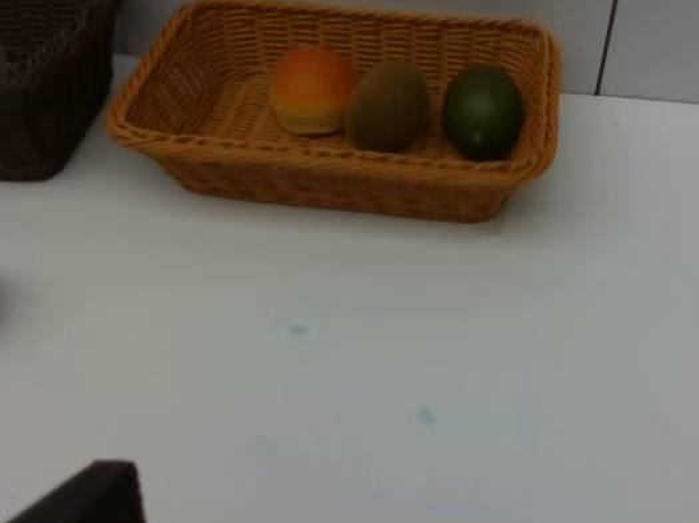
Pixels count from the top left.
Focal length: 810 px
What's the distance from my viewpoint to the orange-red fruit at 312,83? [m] 0.604
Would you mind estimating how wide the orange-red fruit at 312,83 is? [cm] 5.9
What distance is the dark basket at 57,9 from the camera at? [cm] 68.1
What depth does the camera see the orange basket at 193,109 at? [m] 0.630
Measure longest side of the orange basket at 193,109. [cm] 29.6
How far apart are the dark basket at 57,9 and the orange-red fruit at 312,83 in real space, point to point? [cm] 24.8
